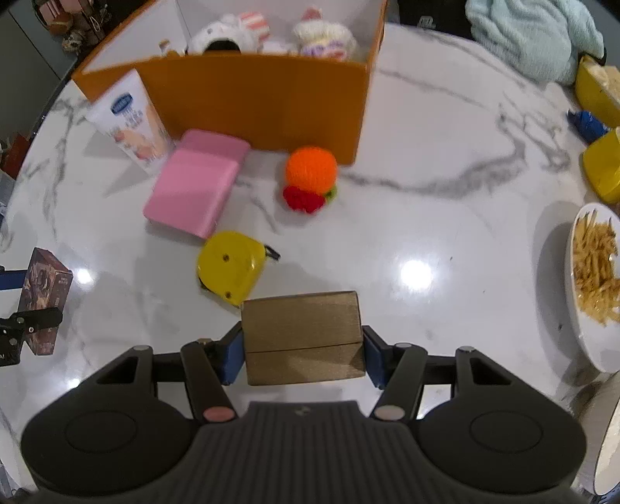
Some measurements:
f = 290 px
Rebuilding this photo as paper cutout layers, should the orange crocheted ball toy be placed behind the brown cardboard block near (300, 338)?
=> yes
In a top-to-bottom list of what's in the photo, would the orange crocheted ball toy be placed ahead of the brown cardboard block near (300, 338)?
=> yes
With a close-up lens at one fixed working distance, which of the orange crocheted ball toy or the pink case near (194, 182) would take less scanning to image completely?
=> the orange crocheted ball toy
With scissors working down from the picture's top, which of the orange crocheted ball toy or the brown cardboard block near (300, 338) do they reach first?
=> the orange crocheted ball toy
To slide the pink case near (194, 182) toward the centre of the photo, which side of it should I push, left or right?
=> left
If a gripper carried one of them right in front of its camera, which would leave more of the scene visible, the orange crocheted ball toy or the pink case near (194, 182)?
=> the orange crocheted ball toy
